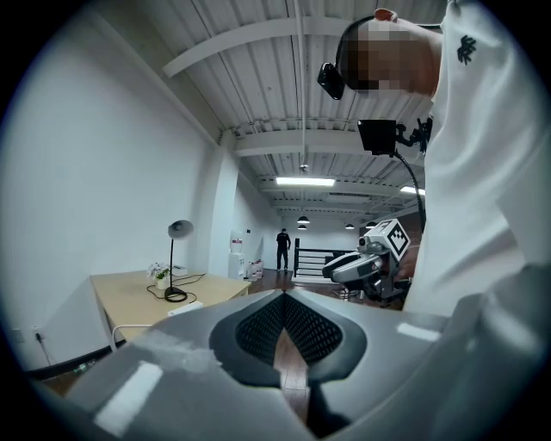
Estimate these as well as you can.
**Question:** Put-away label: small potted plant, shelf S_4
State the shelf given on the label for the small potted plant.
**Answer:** Shelf S_4

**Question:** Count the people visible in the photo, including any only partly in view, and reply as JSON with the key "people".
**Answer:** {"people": 2}

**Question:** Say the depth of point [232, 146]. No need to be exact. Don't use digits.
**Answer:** One hundred eighty-seven centimetres

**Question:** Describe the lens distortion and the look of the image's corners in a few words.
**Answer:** Fisheye distortion with dark corners

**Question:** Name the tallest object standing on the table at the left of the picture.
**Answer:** A desk lamp

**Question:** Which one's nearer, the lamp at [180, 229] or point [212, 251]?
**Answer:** The lamp at [180, 229]

